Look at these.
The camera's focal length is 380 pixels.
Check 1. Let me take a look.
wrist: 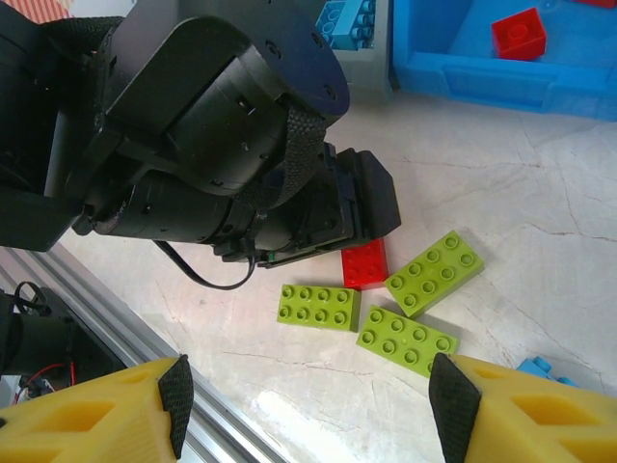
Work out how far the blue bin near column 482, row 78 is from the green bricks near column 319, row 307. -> around 204 mm
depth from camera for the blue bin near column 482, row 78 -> around 264 mm
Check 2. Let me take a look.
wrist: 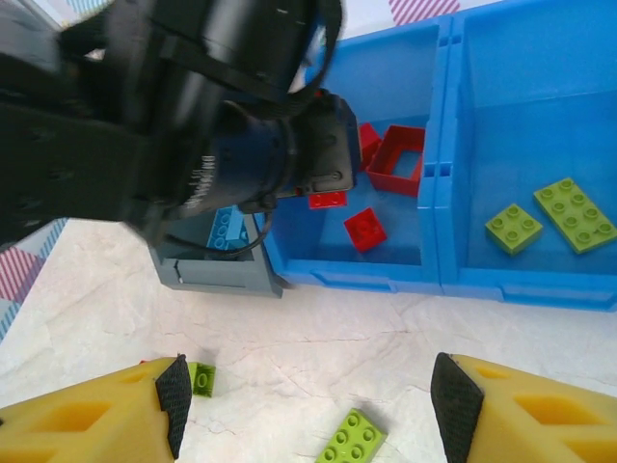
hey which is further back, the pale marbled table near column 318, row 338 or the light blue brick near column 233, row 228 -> the light blue brick
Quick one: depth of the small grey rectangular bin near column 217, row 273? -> around 388 mm
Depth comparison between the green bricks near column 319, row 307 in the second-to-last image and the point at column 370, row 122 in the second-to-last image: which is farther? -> the point at column 370, row 122 in the second-to-last image
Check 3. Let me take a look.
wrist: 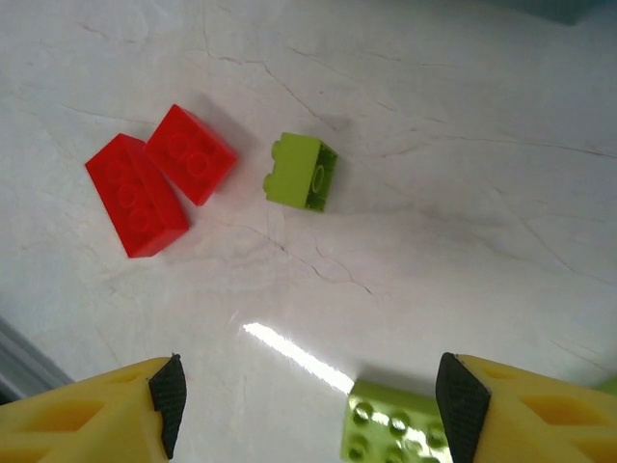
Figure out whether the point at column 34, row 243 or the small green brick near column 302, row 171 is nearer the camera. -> the small green brick near column 302, row 171
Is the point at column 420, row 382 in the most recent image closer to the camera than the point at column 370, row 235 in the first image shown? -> yes
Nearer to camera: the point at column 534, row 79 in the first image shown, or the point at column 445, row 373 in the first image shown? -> the point at column 445, row 373 in the first image shown
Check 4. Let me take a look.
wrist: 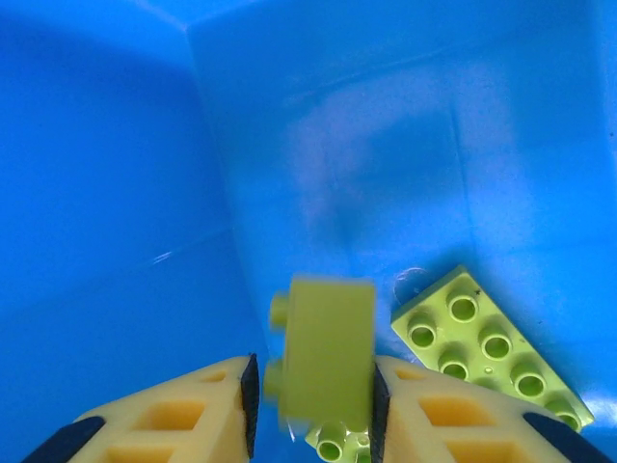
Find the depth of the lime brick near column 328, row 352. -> around 83 mm
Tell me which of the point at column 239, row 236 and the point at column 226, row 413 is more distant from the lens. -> the point at column 239, row 236
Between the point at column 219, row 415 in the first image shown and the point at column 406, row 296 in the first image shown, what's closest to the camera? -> the point at column 406, row 296 in the first image shown
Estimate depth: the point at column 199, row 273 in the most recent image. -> around 121 mm
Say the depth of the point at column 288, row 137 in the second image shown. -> around 203 mm
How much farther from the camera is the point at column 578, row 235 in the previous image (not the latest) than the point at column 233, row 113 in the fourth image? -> 24 mm
